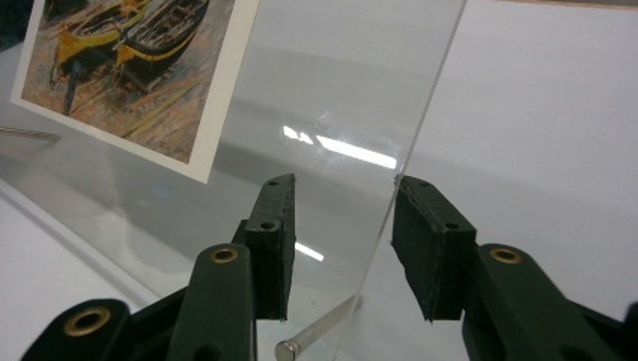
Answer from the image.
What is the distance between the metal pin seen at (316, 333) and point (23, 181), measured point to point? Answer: 27.2 centimetres
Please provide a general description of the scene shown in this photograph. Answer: A transparent sheet with metal rods near it is seen against a pale surface, and bright reflections appear on the sheet. A picture of boats with a pale border is visible in the upper left. The dark jaws of a gripper extend into the view from the bottom.
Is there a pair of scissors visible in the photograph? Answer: No, there is not.
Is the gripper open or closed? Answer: The gripper is open.
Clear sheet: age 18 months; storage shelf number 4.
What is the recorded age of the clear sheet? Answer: 18 months
